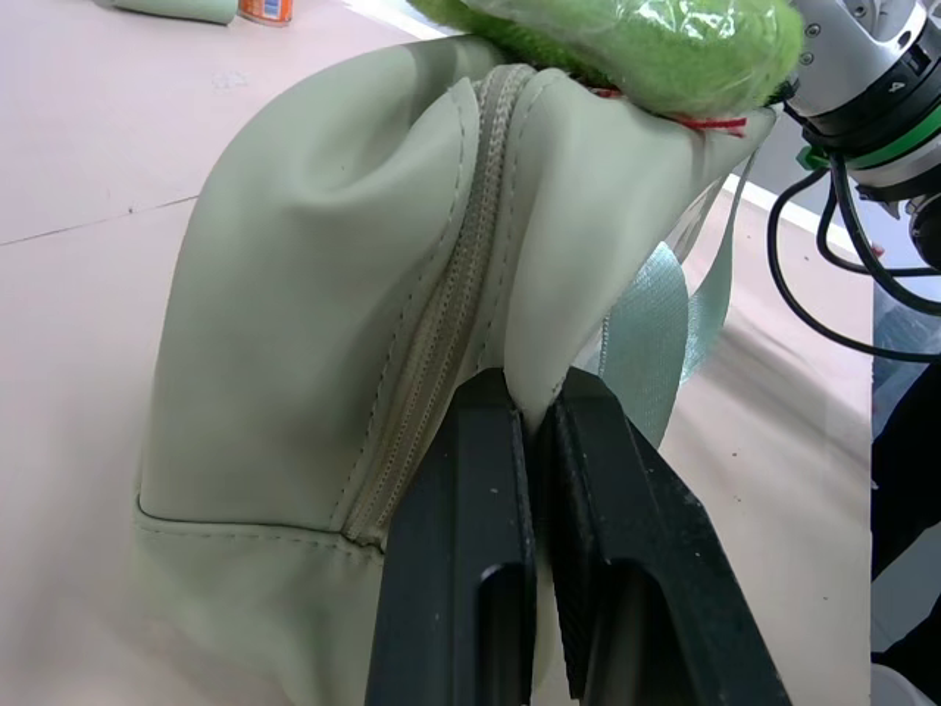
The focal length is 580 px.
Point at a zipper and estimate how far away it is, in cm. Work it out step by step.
Pixel: (427, 386)
Opposite edges: (374, 540), (516, 65)
Apparent size = sqrt((516 - 374)**2 + (540 - 65)**2) = 496 px
Physical size ~ 8.4 cm
Distance from the camera = focal length * physical size / apparent size = 580 * 8.4 / 496 = 9.8 cm
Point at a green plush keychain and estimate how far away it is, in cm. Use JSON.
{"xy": [684, 58], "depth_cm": 9.2}
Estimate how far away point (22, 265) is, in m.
0.229
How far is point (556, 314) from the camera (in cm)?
8.0
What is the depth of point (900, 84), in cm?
24.7
